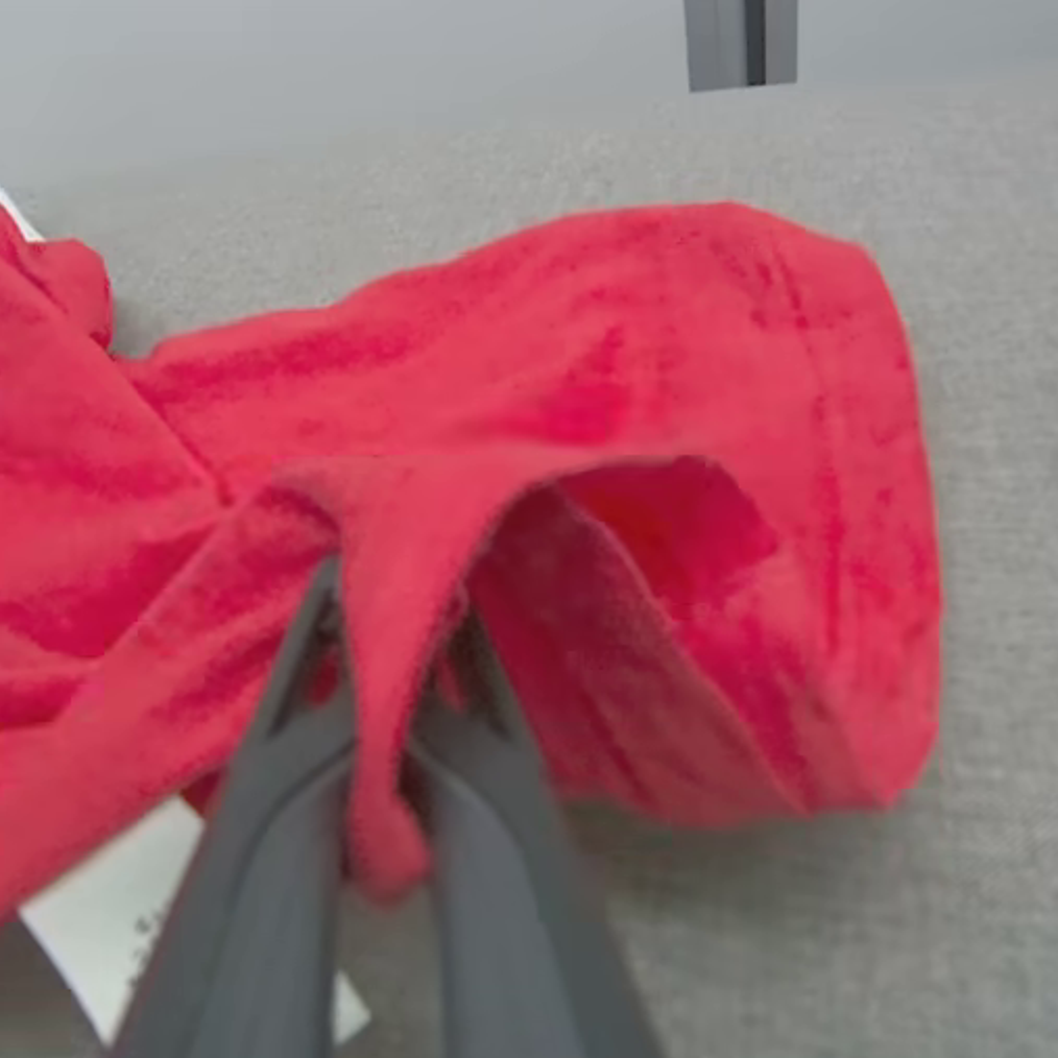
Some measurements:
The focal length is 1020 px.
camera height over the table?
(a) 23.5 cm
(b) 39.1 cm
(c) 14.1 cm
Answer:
(c) 14.1 cm
